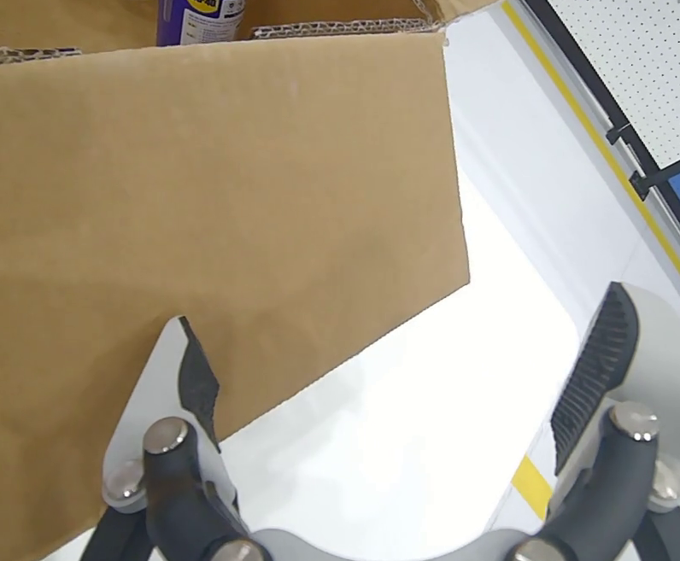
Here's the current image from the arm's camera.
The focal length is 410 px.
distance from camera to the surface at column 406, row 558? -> About 267 mm.
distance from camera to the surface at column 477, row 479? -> About 302 mm.
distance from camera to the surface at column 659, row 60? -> About 1643 mm.
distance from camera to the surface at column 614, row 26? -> About 1707 mm.
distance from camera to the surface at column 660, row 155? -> About 1842 mm.
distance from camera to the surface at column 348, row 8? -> About 213 mm.
